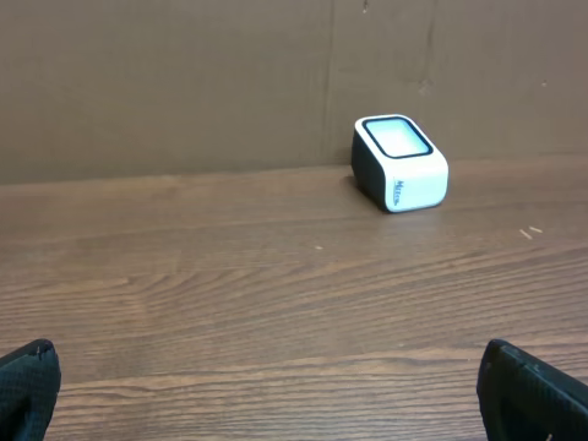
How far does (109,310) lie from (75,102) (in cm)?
36.1

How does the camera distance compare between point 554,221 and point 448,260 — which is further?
point 554,221

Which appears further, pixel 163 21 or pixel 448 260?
pixel 163 21

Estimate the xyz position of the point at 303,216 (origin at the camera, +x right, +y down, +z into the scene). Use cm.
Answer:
(1.0, -0.5, 49.9)

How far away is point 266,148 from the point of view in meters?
0.624

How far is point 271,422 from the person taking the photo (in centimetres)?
26.0

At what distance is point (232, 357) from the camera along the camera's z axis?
0.304 m

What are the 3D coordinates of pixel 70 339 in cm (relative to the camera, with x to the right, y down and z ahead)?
(-18.4, 9.8, 31.1)

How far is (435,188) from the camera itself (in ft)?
1.684

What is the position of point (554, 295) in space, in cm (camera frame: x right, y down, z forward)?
(23.7, 6.9, 38.3)

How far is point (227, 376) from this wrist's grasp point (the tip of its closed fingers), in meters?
0.214

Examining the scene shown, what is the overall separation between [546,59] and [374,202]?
35.9cm

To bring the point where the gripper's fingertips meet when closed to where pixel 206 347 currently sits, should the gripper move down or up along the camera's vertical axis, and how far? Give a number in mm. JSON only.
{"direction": "down", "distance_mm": 67}

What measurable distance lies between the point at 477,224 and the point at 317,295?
238mm

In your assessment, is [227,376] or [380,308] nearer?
[227,376]

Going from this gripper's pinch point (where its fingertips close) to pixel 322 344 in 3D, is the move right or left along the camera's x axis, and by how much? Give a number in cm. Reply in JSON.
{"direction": "right", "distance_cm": 3.1}

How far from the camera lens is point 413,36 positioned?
57.6 centimetres

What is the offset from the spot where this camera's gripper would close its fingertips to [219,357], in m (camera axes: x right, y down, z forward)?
(-0.049, 0.072, 0.209)

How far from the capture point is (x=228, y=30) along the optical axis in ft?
1.755

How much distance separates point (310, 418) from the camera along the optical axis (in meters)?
0.263

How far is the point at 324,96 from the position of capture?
0.598 meters

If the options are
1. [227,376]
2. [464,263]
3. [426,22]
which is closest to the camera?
[227,376]

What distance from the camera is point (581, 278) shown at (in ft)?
1.332

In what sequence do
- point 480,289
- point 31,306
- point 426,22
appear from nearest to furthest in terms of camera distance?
point 31,306, point 480,289, point 426,22

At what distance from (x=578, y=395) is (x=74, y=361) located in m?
0.320

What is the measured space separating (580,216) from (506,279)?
0.195m

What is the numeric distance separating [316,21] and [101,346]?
481 mm
